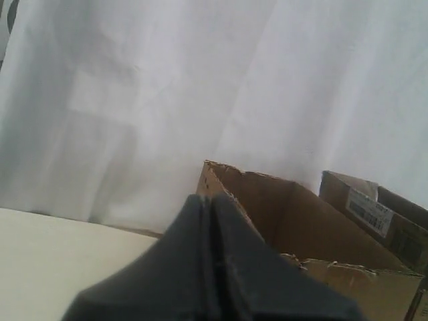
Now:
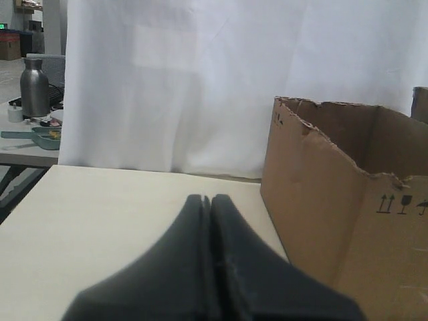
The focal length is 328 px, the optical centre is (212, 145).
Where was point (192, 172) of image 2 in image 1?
[110, 223]
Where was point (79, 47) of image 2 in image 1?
[12, 81]
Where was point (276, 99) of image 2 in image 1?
[205, 162]
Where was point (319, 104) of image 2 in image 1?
[243, 173]
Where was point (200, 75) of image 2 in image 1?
[136, 129]
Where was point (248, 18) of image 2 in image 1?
[189, 85]
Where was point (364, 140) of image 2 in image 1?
[279, 211]
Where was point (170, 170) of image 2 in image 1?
[88, 219]
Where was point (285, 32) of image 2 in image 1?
[220, 103]
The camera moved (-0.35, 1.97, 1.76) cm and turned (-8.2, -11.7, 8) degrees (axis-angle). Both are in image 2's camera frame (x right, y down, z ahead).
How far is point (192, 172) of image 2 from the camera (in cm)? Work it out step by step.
Match in image 1: (110, 223)
Lens distortion: small
With the camera's turn undone = (110, 223) rotated by (8.2, 11.7, -8) degrees = (189, 181)
Disparity in y = 181 - 172 = 9 px, too small to triangulate
Depth by eye ≈ 68.0 cm
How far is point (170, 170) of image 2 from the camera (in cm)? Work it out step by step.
Match in image 1: (88, 219)
Lens distortion: small
With the camera's turn undone = (88, 219) rotated by (8.2, 11.7, -8) degrees = (169, 179)
Disparity in y = 179 - 170 = 9 px, too small to triangulate
Depth by eye ≈ 67.3 cm
